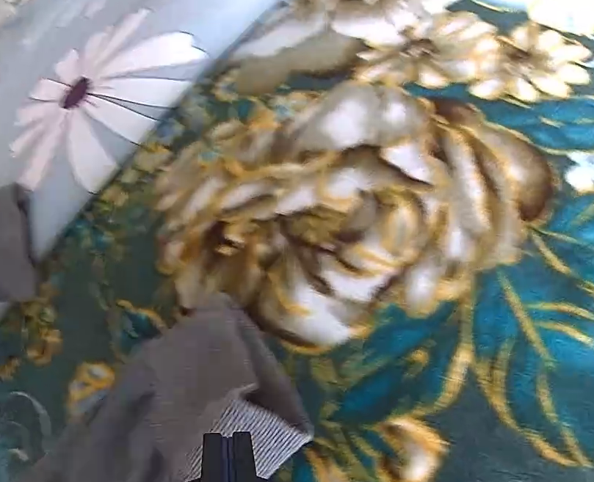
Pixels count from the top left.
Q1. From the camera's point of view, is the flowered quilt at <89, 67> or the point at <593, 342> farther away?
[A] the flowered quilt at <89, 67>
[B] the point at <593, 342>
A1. [A] the flowered quilt at <89, 67>

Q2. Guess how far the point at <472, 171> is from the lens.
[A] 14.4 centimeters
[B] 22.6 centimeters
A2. [B] 22.6 centimeters

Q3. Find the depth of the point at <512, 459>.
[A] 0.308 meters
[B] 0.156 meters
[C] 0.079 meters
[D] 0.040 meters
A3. [B] 0.156 meters

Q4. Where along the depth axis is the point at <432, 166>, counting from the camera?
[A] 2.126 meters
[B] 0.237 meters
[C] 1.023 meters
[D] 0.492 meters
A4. [B] 0.237 meters

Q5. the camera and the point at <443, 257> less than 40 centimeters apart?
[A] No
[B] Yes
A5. [B] Yes

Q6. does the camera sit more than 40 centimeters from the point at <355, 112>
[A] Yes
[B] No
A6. [B] No

